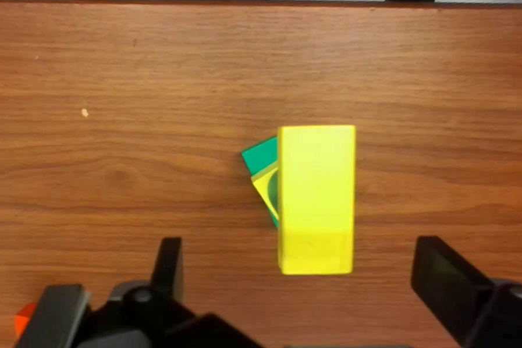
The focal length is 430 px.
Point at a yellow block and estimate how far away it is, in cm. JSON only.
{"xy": [317, 198], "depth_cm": 17.7}
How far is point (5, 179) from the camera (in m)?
0.30
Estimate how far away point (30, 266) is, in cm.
31.1
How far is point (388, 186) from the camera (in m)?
0.30
